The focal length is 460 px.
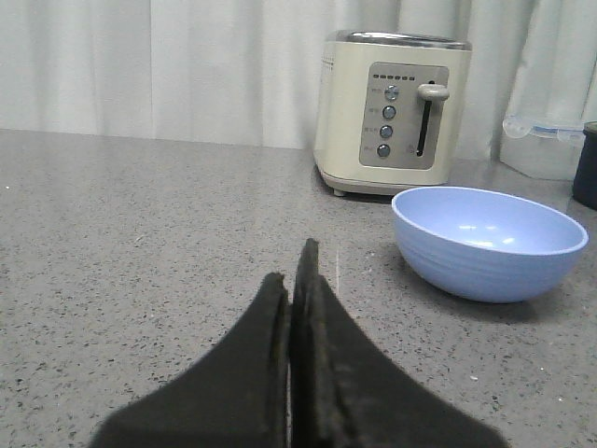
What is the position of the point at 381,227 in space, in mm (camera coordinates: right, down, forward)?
(81, 22, 455)

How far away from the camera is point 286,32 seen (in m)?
0.706

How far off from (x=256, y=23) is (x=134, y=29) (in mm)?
183

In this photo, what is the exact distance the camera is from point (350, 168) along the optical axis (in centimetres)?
50.6

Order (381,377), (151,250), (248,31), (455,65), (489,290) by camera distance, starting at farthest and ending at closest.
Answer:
(248,31) → (455,65) → (151,250) → (489,290) → (381,377)

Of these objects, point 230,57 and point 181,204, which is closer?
point 181,204

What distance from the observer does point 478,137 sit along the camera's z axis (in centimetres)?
75.9

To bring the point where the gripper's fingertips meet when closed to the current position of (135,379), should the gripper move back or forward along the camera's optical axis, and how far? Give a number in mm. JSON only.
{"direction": "forward", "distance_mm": 119}

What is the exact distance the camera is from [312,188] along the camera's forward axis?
0.562 m

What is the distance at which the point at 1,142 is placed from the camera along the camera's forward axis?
665 millimetres

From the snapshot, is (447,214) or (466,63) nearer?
(447,214)

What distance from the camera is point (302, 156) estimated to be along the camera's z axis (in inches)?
28.20

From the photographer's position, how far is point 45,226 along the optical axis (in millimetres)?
406

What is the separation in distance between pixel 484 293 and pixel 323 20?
1.745 ft

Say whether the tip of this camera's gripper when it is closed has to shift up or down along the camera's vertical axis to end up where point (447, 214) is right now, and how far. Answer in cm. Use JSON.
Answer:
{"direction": "up", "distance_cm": 2.5}

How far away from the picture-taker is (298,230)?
434 mm

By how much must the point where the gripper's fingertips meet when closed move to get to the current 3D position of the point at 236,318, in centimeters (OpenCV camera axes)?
(-3.9, 3.9, 17.4)

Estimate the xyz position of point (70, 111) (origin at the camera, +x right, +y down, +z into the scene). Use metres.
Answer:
(-0.362, -0.148, 0.735)

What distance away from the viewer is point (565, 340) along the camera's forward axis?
0.294 m

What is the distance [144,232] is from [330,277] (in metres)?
0.172

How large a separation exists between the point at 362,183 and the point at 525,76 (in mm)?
394

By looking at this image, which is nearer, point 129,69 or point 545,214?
point 545,214

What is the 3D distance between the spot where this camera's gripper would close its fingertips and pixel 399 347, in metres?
0.176

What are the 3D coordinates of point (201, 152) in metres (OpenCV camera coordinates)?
(-0.147, -0.079, 0.691)

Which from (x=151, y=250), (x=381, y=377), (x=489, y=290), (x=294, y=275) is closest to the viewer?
(x=381, y=377)

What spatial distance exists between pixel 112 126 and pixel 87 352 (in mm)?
564

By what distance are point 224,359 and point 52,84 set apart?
775mm
